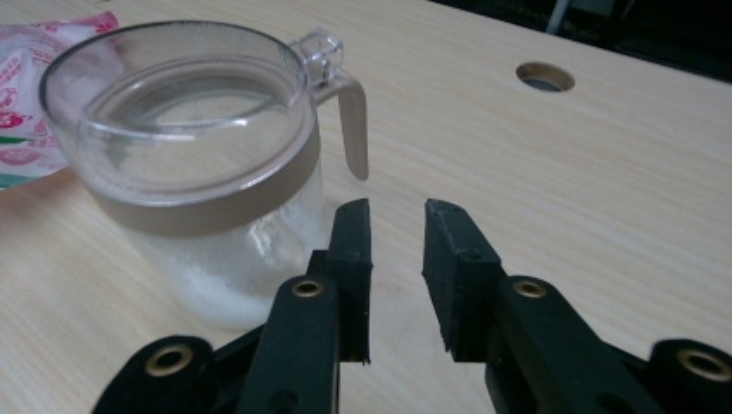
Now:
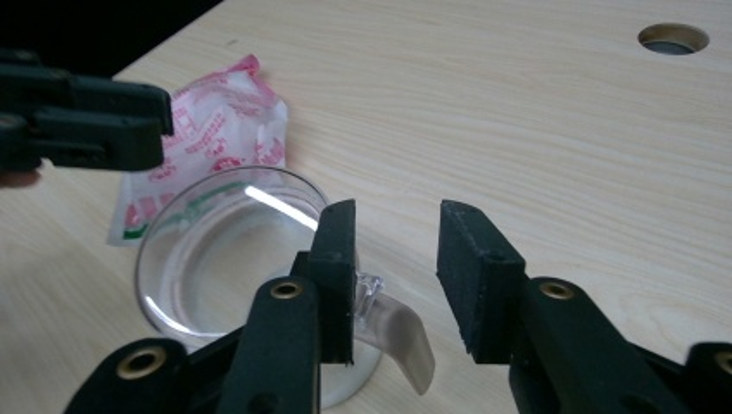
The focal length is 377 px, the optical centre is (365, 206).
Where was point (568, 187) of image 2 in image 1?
[412, 201]
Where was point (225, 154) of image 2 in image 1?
[9, 107]
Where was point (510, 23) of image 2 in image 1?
[403, 36]
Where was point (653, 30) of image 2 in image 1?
[532, 67]
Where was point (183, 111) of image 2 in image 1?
out of view
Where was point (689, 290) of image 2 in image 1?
hidden
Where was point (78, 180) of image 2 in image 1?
out of view
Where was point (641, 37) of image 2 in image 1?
[520, 71]
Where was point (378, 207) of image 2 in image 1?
hidden
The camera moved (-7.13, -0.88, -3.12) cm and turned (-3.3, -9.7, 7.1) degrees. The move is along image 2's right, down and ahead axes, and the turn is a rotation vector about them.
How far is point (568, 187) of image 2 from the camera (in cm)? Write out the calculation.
Same point in image 1: (412, 201)
Lens distortion: small
With the camera's turn undone = (412, 201) rotated by (3.3, 9.7, -7.1) degrees = (477, 169)
Disparity in x = 477 - 568 = -91 px
Pixels from centre = 477 - 365 = 112 px
Depth = (focal length · move right - pixels from centre · move ahead) / disparity = (377 · (-7.13) - 112 · (-3.12)) / (-91) = (-2688.01 - (-349.44)) / (-91) = -2338.57 / (-91) = 25.7 cm
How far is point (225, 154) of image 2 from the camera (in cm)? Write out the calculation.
Same point in image 1: (9, 107)
Lens distortion: small
With the camera's turn undone = (9, 107) rotated by (3.3, 9.7, -7.1) degrees = (101, 134)
Disparity in x = 101 - 225 = -124 px
Pixels from centre = 101 - 365 = -264 px
Depth = (focal length · move right - pixels from centre · move ahead) / disparity = (377 · (-7.13) - (-264) · (-3.12)) / (-124) = (-2688.01 - 823.68) / (-124) = -3511.69 / (-124) = 28.3 cm
